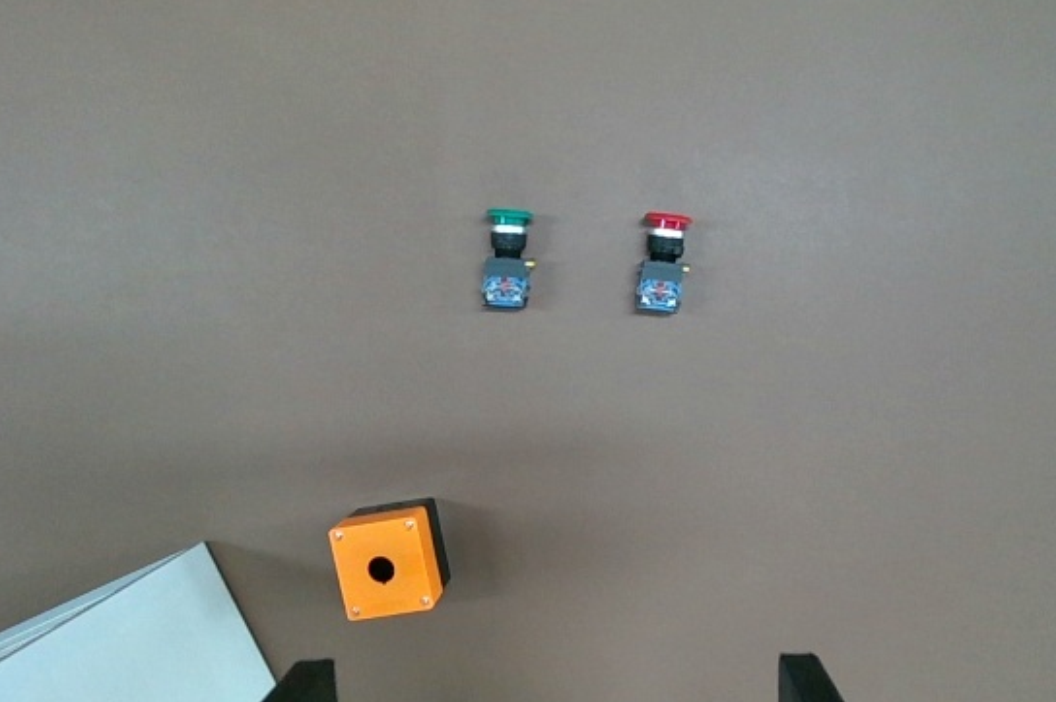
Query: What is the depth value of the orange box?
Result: 23.5 in
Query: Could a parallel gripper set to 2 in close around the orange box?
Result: nope
